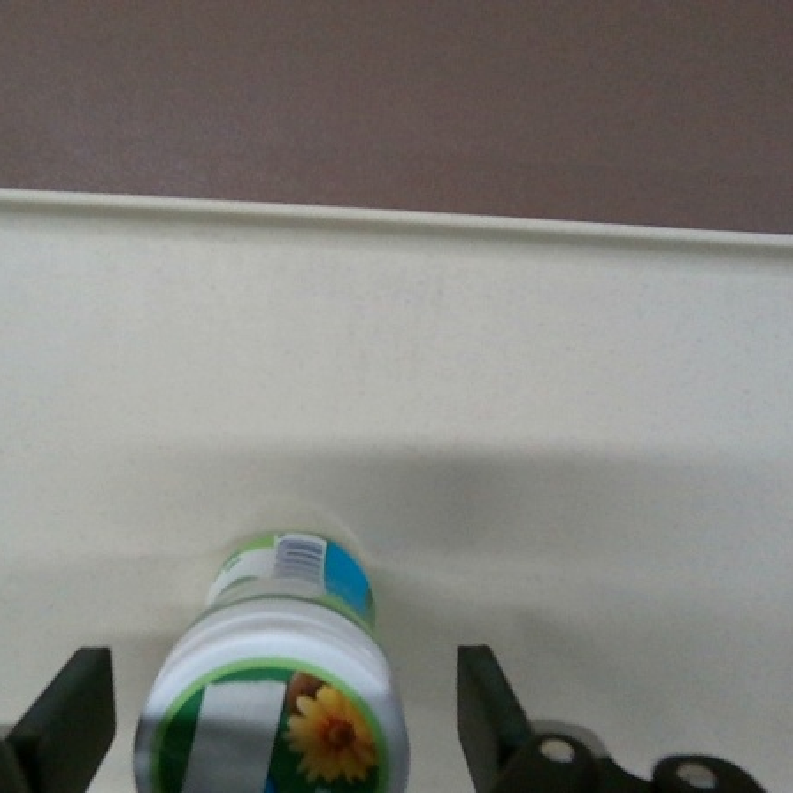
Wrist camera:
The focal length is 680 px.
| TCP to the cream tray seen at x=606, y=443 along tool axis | 0.061 metres. |
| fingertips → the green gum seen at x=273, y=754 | 0.026 metres. |
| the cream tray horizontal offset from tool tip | 0.094 metres to the right. |
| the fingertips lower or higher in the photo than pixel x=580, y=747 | Higher. |
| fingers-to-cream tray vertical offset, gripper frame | 0.040 metres up. |
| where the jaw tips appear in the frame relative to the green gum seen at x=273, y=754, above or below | Above. |
